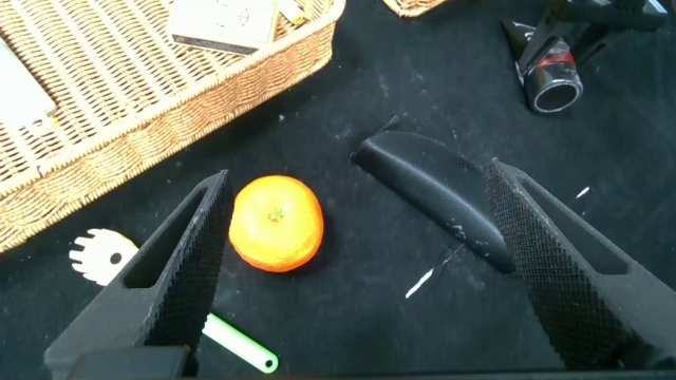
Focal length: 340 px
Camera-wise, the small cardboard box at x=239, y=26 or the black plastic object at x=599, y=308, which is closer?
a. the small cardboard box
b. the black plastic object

b

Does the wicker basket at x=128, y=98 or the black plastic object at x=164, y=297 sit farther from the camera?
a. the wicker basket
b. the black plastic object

a

